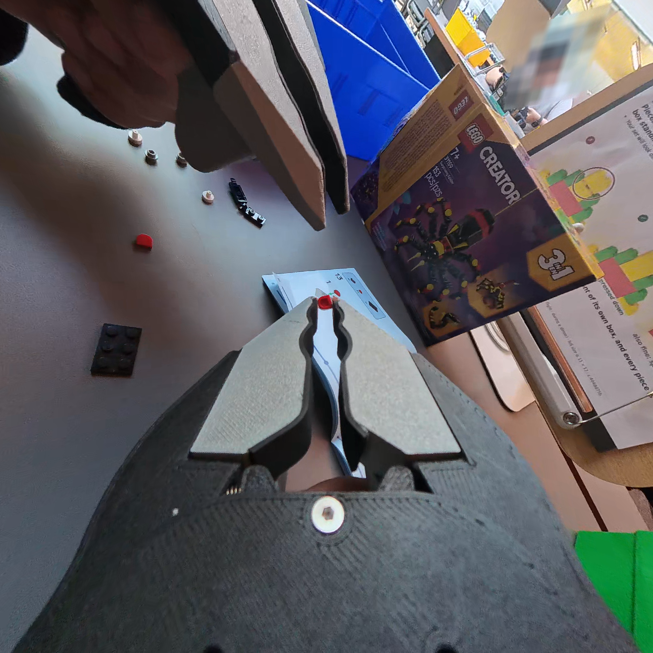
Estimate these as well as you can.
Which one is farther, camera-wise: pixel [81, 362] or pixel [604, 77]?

pixel [604, 77]

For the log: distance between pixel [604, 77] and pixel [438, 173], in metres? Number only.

7.199

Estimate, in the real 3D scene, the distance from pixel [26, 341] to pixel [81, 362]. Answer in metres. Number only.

0.022

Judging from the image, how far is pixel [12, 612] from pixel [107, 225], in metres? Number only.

0.169

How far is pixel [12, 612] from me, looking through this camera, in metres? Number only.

0.092

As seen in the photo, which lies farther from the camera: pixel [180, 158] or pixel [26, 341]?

pixel [180, 158]

